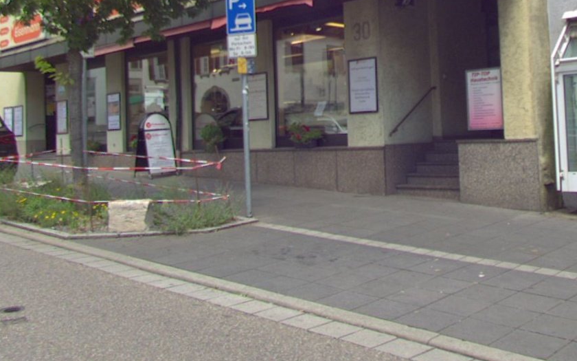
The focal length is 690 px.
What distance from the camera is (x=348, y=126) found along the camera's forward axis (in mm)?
11336

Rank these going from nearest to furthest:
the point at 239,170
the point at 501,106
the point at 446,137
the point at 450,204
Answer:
the point at 501,106
the point at 450,204
the point at 446,137
the point at 239,170

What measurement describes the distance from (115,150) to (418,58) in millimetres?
8569

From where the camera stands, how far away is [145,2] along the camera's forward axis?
10545mm

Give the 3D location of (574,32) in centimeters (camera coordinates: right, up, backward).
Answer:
(385, 190, -875)

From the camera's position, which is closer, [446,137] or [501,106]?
[501,106]

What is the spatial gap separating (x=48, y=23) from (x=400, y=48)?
5.38 meters

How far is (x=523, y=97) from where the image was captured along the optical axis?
29.3ft

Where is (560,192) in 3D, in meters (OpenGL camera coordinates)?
(3.68, -0.17, -9.03)

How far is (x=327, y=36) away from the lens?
14.1 metres

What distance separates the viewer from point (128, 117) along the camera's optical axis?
16959 mm

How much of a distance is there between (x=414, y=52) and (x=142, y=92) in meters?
8.14

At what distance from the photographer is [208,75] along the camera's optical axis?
15187 mm

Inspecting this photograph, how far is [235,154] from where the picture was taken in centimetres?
1382

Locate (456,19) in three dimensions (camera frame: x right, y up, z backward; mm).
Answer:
(3040, 2808, -11949)

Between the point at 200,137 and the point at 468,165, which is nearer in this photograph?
the point at 468,165

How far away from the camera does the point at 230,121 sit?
18.6 metres

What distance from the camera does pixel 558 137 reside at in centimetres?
907

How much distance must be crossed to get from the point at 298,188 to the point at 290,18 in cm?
296

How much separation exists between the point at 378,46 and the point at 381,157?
5.70ft

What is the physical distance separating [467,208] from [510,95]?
1665 mm

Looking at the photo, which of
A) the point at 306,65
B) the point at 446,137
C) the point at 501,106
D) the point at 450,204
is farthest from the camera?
the point at 306,65

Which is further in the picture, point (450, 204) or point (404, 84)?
point (404, 84)
